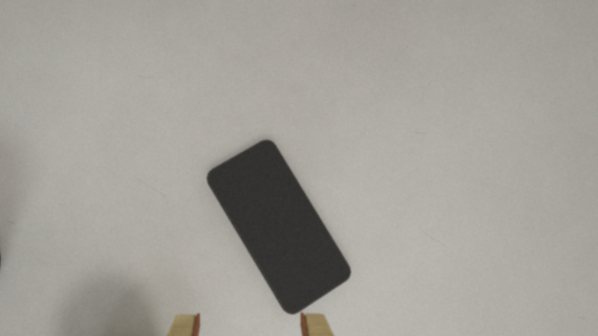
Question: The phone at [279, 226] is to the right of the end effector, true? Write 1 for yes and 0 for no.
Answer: 1

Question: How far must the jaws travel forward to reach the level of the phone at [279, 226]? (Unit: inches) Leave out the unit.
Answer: 10.6

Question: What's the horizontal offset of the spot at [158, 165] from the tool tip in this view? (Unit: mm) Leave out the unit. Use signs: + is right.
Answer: -82

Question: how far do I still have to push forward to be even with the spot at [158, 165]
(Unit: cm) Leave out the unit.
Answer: 29.1

